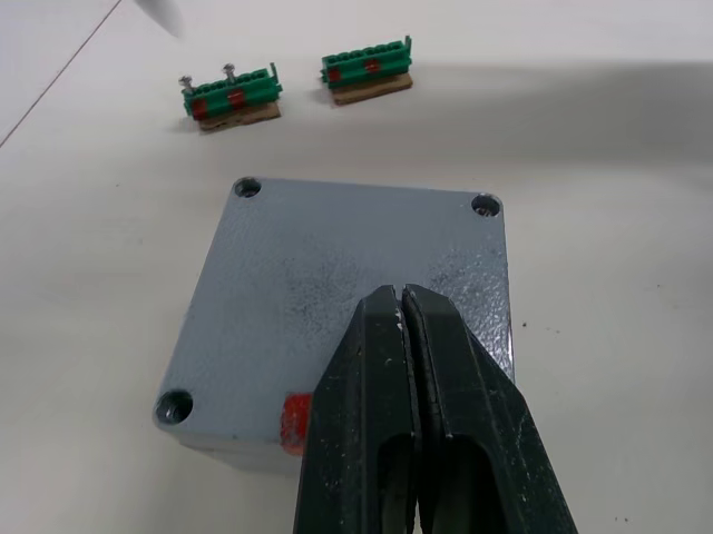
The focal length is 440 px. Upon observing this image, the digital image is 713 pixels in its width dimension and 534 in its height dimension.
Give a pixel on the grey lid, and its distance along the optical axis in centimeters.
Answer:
(335, 260), 10.5 centimeters

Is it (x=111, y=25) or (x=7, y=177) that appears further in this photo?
(x=111, y=25)

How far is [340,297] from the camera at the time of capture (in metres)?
0.099

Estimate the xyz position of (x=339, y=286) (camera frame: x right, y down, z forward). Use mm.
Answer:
(-4, 4, 101)

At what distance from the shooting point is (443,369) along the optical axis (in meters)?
0.066

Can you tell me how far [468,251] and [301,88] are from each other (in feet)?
0.513

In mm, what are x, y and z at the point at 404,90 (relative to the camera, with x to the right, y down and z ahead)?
(24, -90, 219)

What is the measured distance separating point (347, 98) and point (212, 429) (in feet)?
0.569

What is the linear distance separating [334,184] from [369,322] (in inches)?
1.89

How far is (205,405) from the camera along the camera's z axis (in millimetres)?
86

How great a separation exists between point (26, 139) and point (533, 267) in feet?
0.775

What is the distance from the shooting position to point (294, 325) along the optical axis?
3.76 inches

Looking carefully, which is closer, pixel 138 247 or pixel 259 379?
pixel 259 379

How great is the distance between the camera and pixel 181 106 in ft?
0.719

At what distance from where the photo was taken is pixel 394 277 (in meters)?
0.103

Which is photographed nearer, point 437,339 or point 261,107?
point 437,339

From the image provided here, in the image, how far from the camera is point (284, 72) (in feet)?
0.758

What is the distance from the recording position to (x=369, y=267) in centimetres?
10.4
